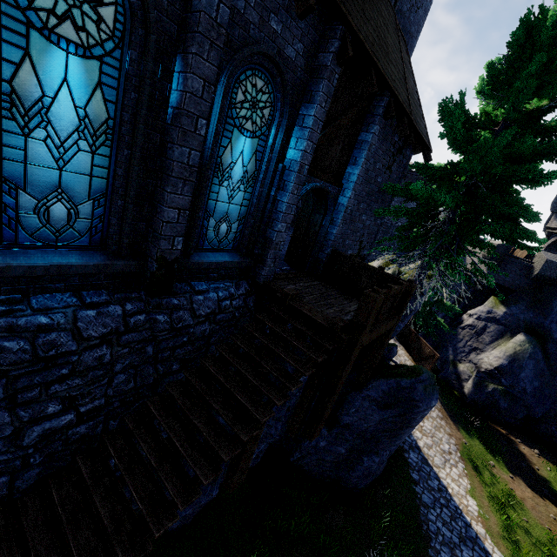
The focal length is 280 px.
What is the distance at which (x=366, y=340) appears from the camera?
6449 mm

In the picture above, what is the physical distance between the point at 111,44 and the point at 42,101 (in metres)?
1.14

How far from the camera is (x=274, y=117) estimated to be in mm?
5988

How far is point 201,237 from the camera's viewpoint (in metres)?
5.93

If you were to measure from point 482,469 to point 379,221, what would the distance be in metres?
14.4

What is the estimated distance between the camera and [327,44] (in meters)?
5.82

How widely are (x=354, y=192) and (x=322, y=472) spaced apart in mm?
10483

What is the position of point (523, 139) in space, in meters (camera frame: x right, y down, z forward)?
(6.55, -3.71, 7.44)

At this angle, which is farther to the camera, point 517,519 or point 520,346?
point 520,346

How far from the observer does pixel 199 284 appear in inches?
247

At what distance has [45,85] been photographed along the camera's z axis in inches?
130

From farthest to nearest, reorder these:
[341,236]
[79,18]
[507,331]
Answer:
[507,331] → [341,236] → [79,18]

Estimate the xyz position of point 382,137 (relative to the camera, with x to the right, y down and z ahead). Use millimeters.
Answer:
(3609, -4908, 9664)

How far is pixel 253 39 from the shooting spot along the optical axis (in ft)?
15.9

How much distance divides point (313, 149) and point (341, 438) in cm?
915

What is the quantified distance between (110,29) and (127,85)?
1.92 feet

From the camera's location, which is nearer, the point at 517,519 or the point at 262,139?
the point at 262,139

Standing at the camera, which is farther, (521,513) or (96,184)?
(521,513)

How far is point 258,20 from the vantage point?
15.6ft

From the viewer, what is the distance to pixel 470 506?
12.6m

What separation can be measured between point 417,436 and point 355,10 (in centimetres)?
1837

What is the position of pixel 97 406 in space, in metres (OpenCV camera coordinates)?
(-3.15, 2.23, 4.84)

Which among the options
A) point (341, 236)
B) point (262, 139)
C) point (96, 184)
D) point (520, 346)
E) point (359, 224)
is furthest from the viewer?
point (520, 346)
